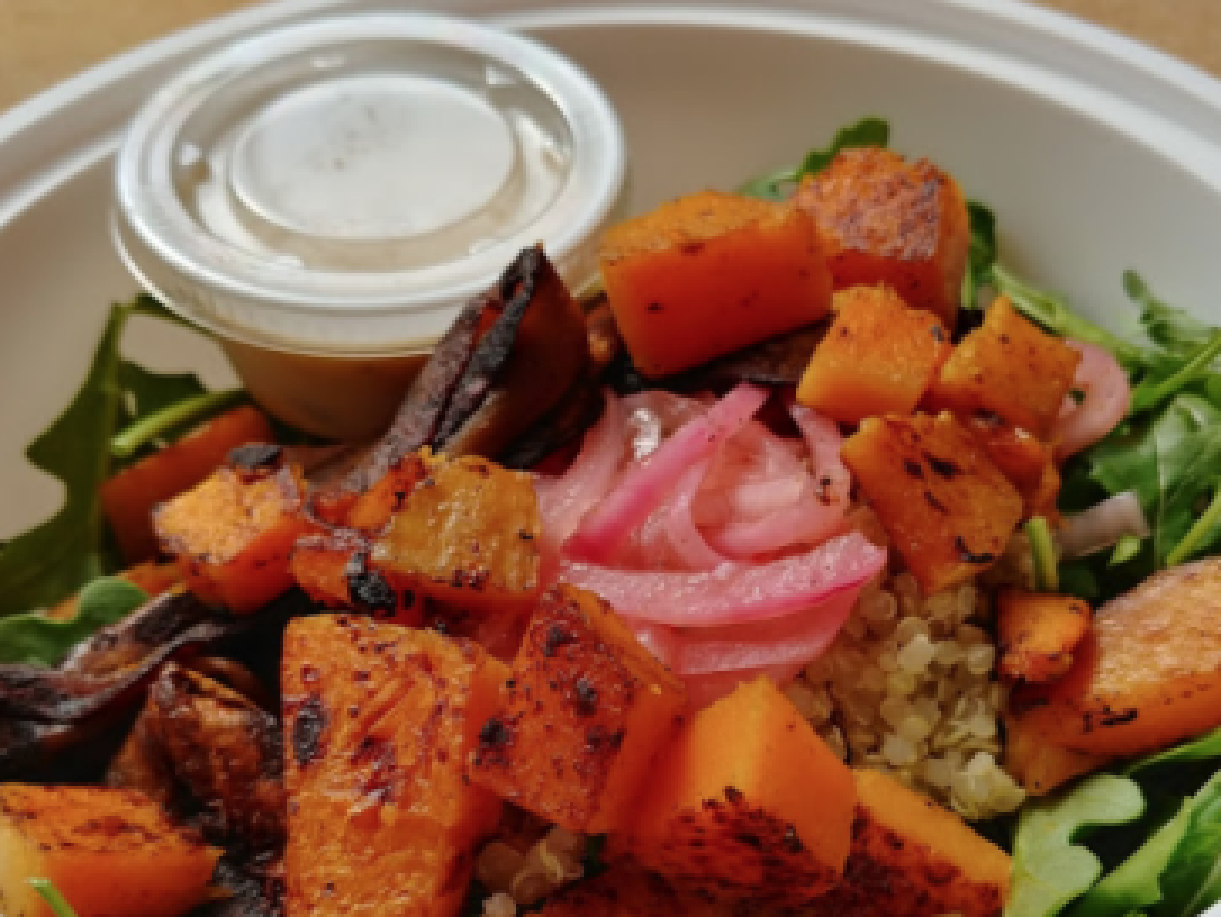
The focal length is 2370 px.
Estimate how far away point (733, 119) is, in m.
0.365
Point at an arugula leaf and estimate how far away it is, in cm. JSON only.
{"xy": [82, 480], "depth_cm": 33.3}
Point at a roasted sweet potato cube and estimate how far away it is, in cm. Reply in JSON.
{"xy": [379, 797], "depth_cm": 25.6}
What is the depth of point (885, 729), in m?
0.278
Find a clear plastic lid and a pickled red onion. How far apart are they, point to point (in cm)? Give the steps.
Clear plastic lid: at (365, 176), depth ≈ 32.7 cm
Pickled red onion: at (736, 584), depth ≈ 27.2 cm
Difference across the image ≈ 7.5 cm
Depth difference = 32.7 - 27.2 = 5.5 cm
Distance = √(difference across the image² + depth difference²) = √(7.5² + 5.5²) = 9.3 cm
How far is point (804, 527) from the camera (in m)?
0.276
